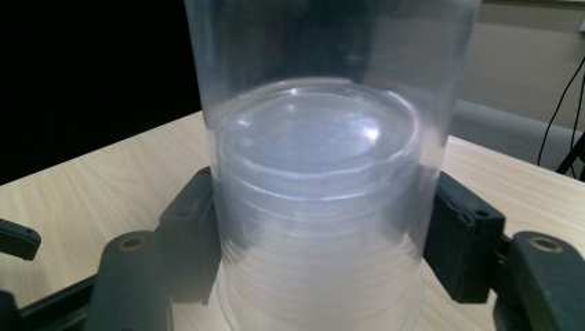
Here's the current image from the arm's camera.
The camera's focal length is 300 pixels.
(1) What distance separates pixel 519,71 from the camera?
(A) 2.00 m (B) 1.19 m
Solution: B
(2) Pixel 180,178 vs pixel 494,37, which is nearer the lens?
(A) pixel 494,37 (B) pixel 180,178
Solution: B
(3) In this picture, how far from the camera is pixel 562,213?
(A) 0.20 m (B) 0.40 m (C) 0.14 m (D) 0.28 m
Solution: D
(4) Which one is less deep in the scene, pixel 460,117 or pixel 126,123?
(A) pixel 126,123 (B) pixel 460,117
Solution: A
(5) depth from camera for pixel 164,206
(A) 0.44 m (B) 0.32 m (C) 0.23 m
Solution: B
